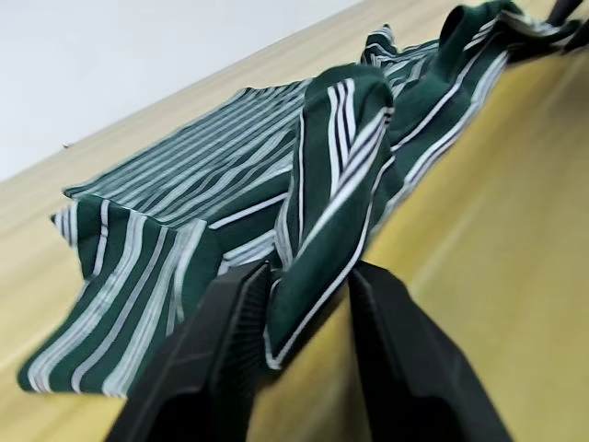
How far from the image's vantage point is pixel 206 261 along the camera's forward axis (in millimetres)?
122

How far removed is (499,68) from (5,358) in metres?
0.348

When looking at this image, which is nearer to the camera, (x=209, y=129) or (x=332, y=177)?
(x=332, y=177)

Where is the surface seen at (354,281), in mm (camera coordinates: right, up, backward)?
(16, -13, -83)

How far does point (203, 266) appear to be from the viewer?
12.0 cm

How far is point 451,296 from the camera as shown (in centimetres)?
9.4

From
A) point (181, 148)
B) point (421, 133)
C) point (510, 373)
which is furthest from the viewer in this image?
point (181, 148)

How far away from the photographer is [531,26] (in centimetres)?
20.0

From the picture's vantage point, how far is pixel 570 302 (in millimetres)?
82

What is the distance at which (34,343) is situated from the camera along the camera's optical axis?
0.444ft

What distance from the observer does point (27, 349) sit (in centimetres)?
13.4

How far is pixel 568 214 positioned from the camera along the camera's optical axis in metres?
0.105

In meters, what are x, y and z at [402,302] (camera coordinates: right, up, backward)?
(0.025, -0.016, -0.069)

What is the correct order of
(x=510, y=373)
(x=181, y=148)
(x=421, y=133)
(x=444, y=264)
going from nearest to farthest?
(x=510, y=373), (x=444, y=264), (x=421, y=133), (x=181, y=148)

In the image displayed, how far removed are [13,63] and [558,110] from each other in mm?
788

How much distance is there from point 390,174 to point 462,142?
0.055 metres

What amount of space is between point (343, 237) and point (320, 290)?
1.8cm

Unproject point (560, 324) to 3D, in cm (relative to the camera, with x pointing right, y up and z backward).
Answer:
(7.4, -2.4, -7.8)

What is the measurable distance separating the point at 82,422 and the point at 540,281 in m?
0.163

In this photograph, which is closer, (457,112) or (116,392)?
(116,392)

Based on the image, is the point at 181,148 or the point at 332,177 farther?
the point at 181,148

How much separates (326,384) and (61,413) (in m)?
0.102

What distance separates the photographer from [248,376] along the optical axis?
70mm
